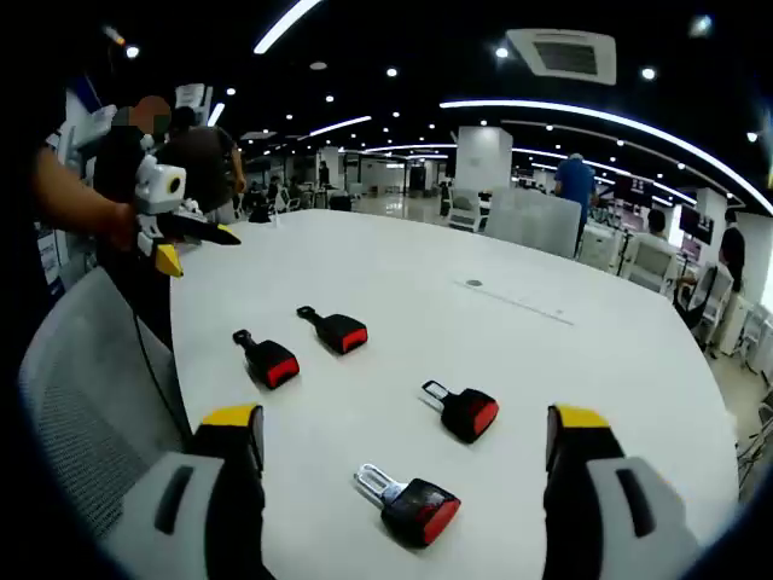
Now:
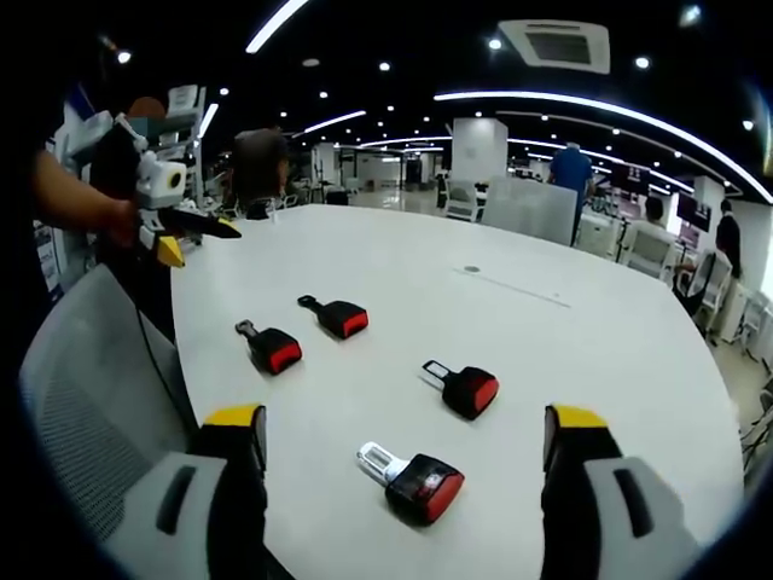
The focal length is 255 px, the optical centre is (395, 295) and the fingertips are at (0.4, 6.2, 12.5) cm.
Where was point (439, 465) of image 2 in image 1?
[435, 490]
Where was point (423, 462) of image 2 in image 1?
[420, 486]
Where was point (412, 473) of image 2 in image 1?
[409, 496]
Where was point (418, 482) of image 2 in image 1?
[415, 506]
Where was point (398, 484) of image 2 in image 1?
[395, 508]
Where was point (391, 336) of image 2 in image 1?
[391, 352]
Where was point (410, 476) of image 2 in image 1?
[406, 500]
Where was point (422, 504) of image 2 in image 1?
[418, 528]
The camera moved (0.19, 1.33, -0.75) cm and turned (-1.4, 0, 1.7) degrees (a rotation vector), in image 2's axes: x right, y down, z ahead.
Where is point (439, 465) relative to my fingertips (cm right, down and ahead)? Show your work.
Same point in image 1: (435, 490)
Lens distortion: too large to triangulate
Depth ≈ 15.9 cm
Right of the camera ≈ 3.3 cm
Down from the camera ≈ 12.8 cm
From the fingertips = (right, down, depth) − fingertips = (3.3, 12.8, 15.9) − (0.4, 6.2, 12.5) = (2.9, 6.6, 3.4) cm
Would closing now pinch that exact spot? no
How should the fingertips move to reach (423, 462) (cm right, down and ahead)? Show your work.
Same point in image 1: (420, 486)
Lens distortion: too large to triangulate
Depth ≈ 16.3 cm
Right of the camera ≈ 2.1 cm
Down from the camera ≈ 12.7 cm
From the fingertips = (right, down, depth) − fingertips = (2.1, 12.7, 16.3) − (0.4, 6.2, 12.5) = (1.7, 6.5, 3.8) cm
Would closing now pinch that exact spot? no
